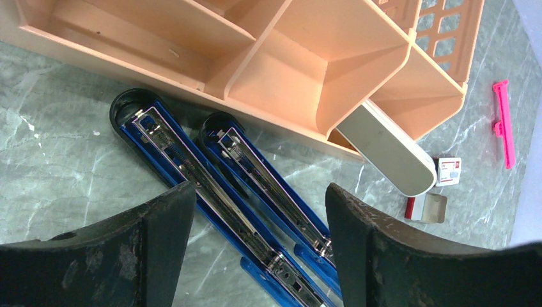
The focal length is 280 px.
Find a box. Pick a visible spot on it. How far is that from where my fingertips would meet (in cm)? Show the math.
Where the fingertips would meet: pixel (258, 187), depth ≈ 14.9 cm
Box: pixel (449, 164), depth ≈ 37.2 cm
Forward = object depth − fingertip depth = 37.2 − 14.9 = 22.3 cm
Right of the fingertips ≈ 24.9 cm
Down from the fingertips ≈ -0.5 cm
Straight-line distance = √(forward² + right² + down²) = √(22.3² + 24.9² + (-0.5)²) = 33.4 cm
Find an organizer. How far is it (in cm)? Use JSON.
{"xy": [283, 62], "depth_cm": 18.2}
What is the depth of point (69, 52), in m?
0.113
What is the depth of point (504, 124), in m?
0.476
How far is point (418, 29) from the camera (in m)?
0.320
